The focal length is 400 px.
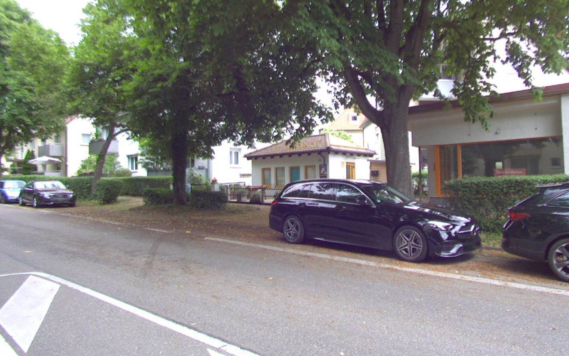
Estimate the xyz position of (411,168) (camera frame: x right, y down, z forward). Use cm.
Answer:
(335, -25, 1035)

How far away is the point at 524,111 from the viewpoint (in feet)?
42.0

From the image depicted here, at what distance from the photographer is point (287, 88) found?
14146 millimetres

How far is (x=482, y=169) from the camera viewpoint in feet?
59.6

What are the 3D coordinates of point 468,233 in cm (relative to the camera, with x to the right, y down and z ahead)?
(321, 94, 677)

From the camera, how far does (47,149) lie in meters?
45.4

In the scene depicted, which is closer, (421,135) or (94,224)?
(94,224)

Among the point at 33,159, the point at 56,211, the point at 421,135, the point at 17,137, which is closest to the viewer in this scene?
the point at 421,135

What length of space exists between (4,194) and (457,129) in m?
25.6

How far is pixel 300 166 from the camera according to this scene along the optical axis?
22.7 metres

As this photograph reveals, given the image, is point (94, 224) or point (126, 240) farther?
point (94, 224)

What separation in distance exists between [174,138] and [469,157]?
1364 cm

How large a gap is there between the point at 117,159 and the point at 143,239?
2991cm

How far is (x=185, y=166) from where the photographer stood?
17.9m

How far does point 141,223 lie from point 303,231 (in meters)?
7.03

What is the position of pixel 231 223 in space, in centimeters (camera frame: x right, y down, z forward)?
(-173, 146, 1350)

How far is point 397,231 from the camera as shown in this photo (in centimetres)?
720

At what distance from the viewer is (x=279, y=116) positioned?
17312 mm

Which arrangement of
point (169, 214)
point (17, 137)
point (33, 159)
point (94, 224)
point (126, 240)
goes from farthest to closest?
point (33, 159) > point (17, 137) > point (169, 214) > point (94, 224) > point (126, 240)

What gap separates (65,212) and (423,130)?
1631cm

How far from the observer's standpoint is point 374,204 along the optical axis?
289 inches

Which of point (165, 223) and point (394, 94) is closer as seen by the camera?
point (394, 94)

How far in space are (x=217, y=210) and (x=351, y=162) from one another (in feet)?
31.9
